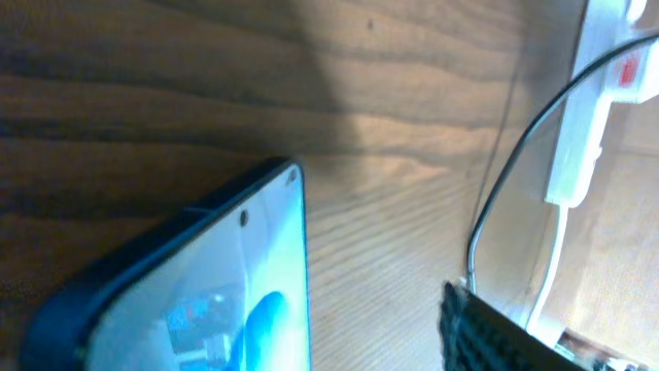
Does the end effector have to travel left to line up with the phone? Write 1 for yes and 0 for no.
1
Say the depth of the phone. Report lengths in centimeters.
about 6.8 cm
